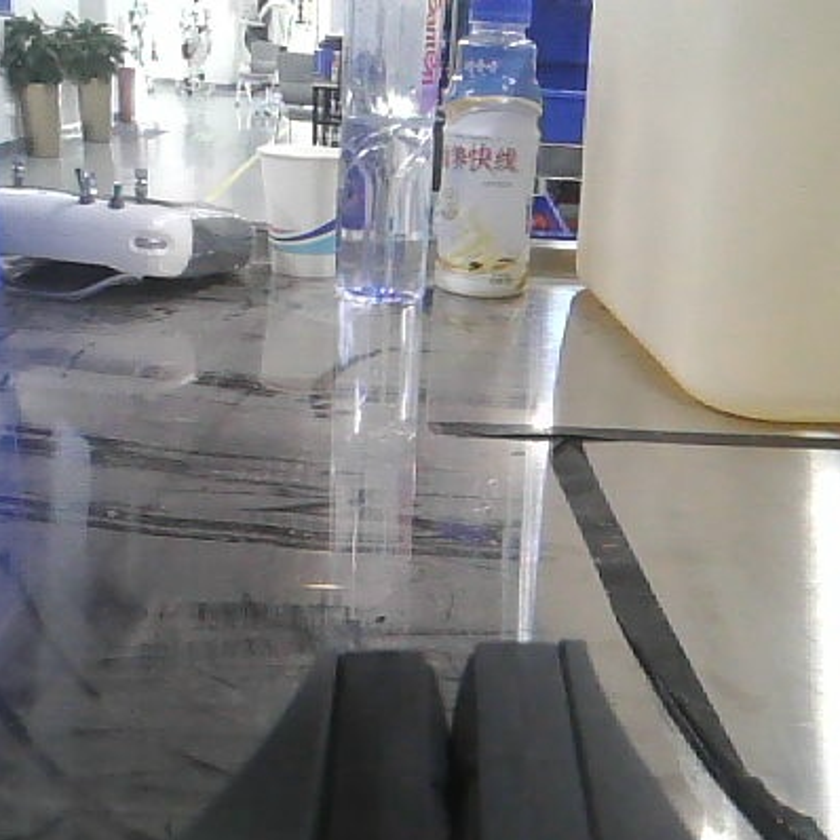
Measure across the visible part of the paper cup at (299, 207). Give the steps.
Real size: about 8.5 cm
Edges: (299, 146), (299, 275)
Size in pixels = 275 - 146 = 129 px
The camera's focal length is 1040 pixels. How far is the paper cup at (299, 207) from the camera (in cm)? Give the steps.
Distance = focal length * real size / size in pixels = 1040 * 8.5 / 129 = 68.5 cm
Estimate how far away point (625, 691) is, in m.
0.28
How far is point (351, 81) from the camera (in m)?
0.61
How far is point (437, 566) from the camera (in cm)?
33.4
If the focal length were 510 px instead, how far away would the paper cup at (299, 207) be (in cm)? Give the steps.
Distance = focal length * real size / size in pixels = 510 * 8.5 / 129 = 33.6 cm
